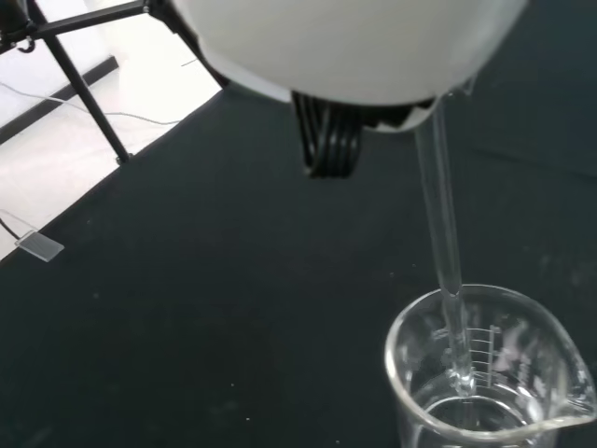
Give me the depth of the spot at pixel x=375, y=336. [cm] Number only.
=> 34.4
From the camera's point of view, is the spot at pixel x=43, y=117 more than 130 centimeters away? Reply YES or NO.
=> YES
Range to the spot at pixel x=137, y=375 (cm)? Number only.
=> 35.6
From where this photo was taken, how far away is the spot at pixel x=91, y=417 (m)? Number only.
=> 0.341
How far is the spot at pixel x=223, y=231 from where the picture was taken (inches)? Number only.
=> 17.2
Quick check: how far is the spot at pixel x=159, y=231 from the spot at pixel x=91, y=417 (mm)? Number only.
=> 155
